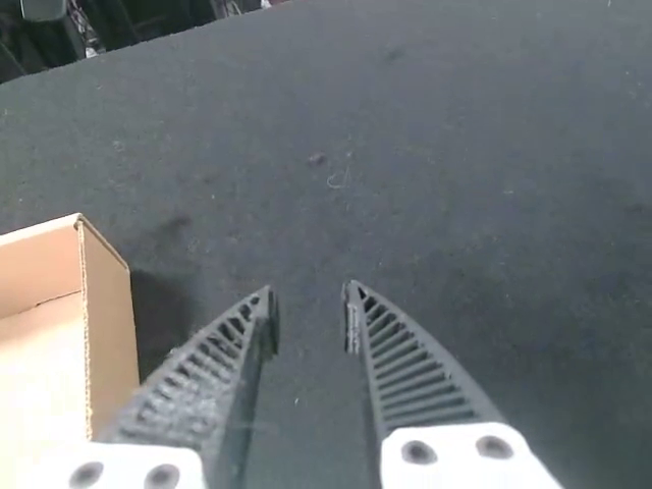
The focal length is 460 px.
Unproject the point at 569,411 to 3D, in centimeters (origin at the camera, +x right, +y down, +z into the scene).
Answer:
(10.0, 6.9, 18.6)

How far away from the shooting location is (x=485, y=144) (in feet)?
0.869

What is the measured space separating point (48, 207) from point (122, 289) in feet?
0.322

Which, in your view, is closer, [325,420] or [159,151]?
[325,420]

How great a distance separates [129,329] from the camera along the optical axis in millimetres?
211

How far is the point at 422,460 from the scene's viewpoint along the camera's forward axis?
0.078 m

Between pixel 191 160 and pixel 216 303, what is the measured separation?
0.332 ft

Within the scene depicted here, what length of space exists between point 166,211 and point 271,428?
0.137m

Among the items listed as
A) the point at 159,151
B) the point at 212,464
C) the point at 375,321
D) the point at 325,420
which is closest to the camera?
the point at 212,464

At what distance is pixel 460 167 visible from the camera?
10.16 inches

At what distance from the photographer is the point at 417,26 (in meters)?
0.329

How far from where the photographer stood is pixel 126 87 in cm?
33.4

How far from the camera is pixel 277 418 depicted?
0.199 metres

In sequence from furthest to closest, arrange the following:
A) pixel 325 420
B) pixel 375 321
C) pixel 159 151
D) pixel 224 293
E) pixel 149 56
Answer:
pixel 149 56 → pixel 159 151 → pixel 224 293 → pixel 325 420 → pixel 375 321

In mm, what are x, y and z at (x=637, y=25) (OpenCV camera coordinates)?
(210, -141, 305)

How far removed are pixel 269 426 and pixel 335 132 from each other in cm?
17.2

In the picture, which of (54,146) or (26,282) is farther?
(54,146)

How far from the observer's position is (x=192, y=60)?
0.340 meters

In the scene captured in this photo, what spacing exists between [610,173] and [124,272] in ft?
0.849

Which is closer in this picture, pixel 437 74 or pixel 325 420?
pixel 325 420

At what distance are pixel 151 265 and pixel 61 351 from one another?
5.8 centimetres

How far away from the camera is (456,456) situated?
0.252ft

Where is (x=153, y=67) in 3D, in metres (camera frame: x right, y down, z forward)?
(-0.123, -0.126, 0.342)
